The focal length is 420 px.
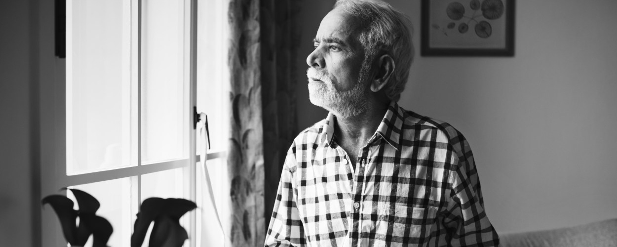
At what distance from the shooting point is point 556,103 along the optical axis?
2.33 meters

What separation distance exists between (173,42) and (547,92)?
199 centimetres

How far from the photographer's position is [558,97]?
7.62ft

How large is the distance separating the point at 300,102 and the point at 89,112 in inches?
58.2

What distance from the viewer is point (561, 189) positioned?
7.74 feet

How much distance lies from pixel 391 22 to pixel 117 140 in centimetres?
82

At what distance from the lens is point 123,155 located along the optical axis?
1223 mm

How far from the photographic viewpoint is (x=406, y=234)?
975 mm

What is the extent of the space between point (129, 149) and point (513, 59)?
2040 mm

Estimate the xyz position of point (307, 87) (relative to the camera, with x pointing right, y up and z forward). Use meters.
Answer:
(-0.01, 0.21, 2.44)

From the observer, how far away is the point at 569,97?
2.32 m

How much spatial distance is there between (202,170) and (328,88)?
0.66m

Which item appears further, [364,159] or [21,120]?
[364,159]

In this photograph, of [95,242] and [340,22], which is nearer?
[95,242]

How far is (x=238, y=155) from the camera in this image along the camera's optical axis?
1.71 m

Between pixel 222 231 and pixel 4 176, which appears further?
pixel 222 231

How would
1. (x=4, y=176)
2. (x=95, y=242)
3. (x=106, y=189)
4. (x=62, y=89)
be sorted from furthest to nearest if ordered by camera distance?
1. (x=106, y=189)
2. (x=62, y=89)
3. (x=4, y=176)
4. (x=95, y=242)

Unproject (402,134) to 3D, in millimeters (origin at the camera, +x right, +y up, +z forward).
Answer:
(235, -27, 1057)

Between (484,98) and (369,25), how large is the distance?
1.56 m

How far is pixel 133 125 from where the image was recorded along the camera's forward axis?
4.15 ft

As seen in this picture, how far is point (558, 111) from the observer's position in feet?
7.64

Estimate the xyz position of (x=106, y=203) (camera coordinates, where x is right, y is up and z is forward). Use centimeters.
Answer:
(-56, -22, 116)

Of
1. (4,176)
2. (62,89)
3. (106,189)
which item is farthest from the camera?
(106,189)
